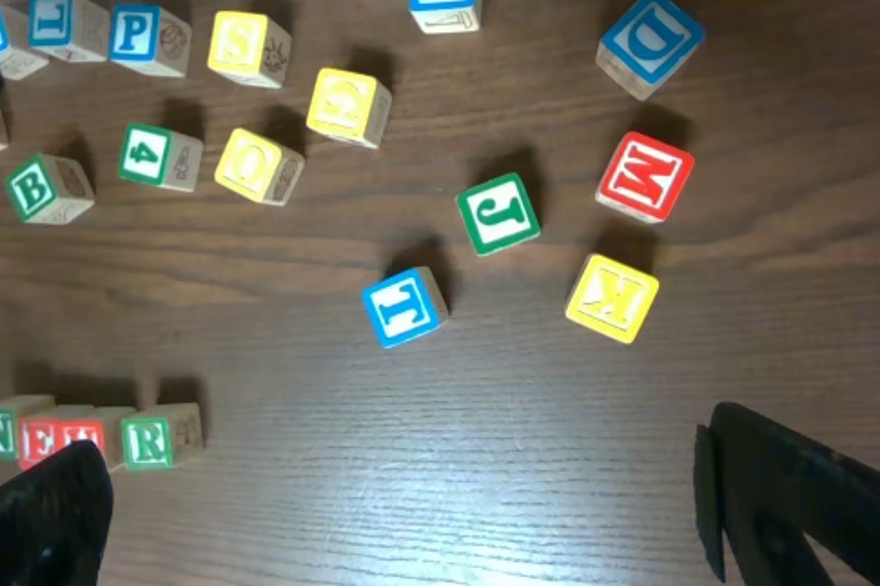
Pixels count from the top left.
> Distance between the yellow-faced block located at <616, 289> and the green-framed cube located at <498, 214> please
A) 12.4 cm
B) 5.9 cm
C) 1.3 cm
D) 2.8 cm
B
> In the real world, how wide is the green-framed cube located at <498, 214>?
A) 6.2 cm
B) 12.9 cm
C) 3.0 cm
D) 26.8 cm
C
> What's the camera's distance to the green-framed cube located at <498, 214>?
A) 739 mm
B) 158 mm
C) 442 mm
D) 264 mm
D
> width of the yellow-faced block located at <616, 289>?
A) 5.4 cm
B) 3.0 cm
B
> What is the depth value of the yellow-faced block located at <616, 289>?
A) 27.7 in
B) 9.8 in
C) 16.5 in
B
